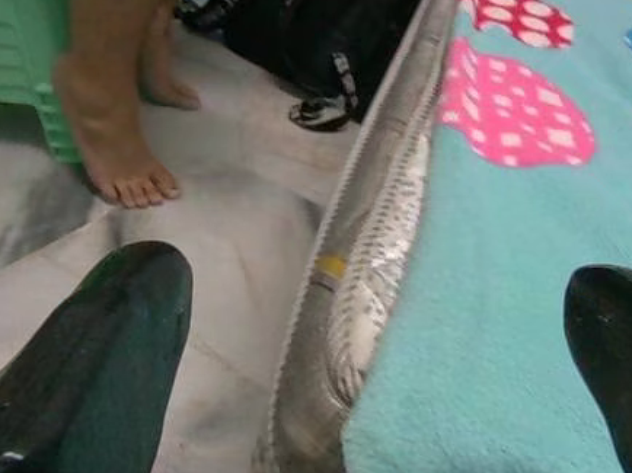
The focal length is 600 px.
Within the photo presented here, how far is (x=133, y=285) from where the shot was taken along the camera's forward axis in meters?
0.081

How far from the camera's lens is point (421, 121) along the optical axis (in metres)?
0.369

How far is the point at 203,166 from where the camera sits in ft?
3.082

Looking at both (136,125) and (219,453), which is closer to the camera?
(219,453)

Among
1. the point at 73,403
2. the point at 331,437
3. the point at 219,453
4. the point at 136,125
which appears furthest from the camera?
the point at 136,125

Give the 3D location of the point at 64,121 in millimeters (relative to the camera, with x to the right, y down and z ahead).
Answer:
(-355, -163, 853)

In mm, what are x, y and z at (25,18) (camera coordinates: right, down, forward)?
(-369, -278, 770)

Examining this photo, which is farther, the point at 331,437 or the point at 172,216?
the point at 172,216

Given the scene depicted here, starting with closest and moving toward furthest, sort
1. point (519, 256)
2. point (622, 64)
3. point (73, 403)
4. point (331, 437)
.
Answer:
point (73, 403), point (331, 437), point (519, 256), point (622, 64)

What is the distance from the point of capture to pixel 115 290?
0.078 m

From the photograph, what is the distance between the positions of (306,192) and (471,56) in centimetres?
51.0

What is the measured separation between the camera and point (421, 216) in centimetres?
30.2

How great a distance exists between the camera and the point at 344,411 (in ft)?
0.757

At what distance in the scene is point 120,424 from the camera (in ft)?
0.234

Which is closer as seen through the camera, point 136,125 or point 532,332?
point 532,332

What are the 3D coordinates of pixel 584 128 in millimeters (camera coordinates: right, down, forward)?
(180, -72, 388)

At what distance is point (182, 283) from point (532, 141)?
1.027 ft

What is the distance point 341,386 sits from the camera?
237 mm

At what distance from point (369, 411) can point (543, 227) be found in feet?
0.490

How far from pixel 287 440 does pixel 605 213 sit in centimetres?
21.3

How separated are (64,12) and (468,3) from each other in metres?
0.531

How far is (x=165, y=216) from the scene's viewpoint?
868 millimetres

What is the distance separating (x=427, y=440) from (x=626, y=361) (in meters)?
0.145
